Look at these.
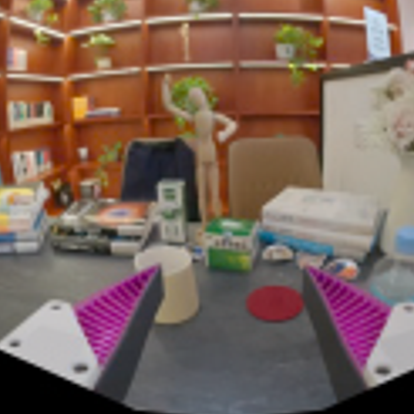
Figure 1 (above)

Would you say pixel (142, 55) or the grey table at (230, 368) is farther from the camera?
pixel (142, 55)
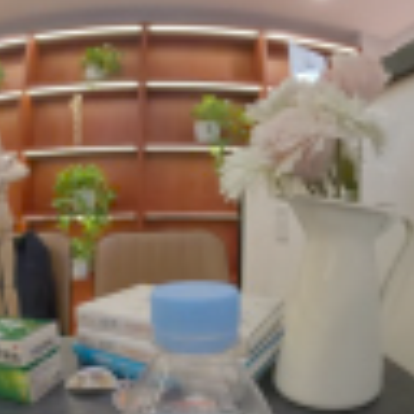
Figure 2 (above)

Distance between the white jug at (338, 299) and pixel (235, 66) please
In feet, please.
8.0 feet
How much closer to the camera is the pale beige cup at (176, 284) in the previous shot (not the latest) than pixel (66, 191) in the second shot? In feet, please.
6.0 feet
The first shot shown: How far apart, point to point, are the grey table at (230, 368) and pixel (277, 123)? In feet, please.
7.7 feet
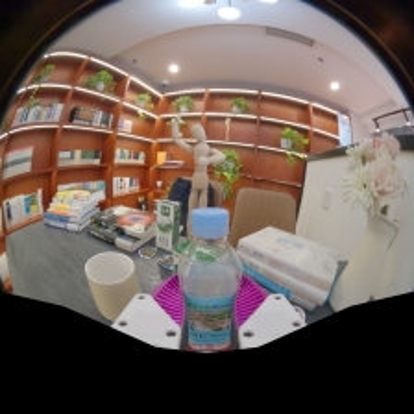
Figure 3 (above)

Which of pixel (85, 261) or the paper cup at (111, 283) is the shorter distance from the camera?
the paper cup at (111, 283)
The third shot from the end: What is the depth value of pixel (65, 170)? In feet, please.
8.5 feet
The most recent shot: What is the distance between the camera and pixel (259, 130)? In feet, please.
6.7 feet
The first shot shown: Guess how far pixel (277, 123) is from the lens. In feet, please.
7.9 feet
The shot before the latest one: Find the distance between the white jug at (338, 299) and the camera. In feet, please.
1.1 feet
